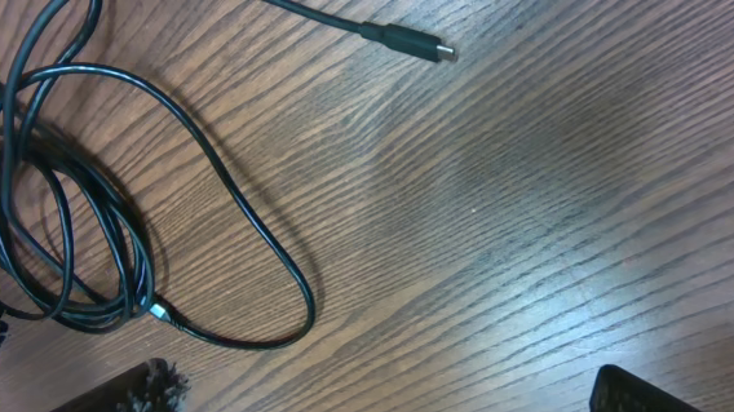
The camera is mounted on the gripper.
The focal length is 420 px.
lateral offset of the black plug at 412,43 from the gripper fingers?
Right: 9 millimeters
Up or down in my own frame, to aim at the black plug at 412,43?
Up
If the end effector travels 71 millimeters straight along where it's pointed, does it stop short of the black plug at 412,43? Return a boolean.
True
